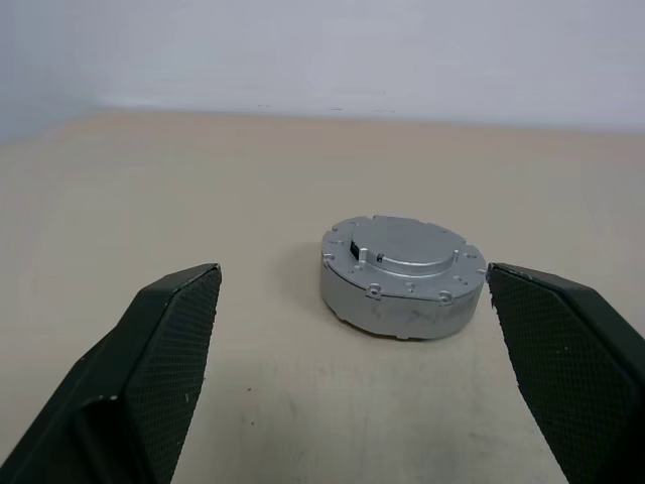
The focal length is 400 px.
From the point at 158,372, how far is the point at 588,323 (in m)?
0.073

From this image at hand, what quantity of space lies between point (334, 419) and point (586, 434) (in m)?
0.107

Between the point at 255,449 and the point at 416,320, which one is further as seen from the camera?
the point at 416,320

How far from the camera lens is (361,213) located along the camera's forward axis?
1.082 ft

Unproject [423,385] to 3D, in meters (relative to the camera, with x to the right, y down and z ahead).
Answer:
(0.045, 0.063, 0.176)

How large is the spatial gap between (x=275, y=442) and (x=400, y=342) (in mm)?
80

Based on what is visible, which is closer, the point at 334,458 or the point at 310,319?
the point at 334,458

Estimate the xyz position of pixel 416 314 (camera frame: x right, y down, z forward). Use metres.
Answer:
(0.045, 0.033, 0.187)

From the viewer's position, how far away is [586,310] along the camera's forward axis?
0.229 feet

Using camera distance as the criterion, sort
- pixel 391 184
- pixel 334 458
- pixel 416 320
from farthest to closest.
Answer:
pixel 391 184
pixel 416 320
pixel 334 458

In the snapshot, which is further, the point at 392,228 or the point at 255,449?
the point at 392,228

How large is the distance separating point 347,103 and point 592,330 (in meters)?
0.568

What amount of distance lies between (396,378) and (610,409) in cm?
12.2

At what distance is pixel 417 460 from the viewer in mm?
146

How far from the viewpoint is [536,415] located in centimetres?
8.1

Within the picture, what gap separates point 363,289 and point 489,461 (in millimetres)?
84

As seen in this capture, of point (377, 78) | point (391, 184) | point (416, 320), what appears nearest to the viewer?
point (416, 320)

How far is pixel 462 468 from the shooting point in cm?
14.3

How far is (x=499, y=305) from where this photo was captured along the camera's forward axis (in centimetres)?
9.7

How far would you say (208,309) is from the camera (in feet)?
0.304

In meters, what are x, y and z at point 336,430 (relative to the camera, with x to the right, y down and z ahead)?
(0.006, 0.072, 0.154)

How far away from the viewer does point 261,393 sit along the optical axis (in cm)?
16.7

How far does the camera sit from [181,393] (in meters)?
0.074
